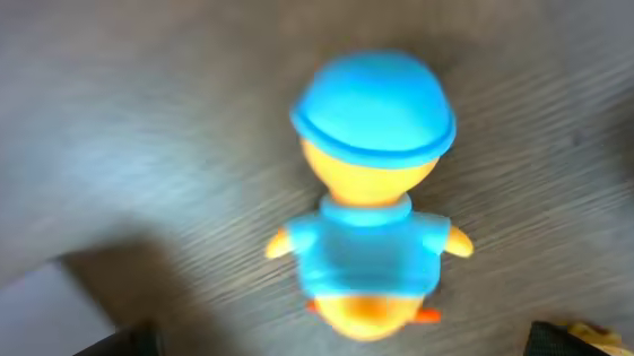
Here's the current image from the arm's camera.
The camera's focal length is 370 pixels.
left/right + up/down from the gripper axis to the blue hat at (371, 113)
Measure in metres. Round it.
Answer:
0.01 m right, 0.05 m up
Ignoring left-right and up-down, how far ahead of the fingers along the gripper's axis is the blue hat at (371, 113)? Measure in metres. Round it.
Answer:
About 0.04 m
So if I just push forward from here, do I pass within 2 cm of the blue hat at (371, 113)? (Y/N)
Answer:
N
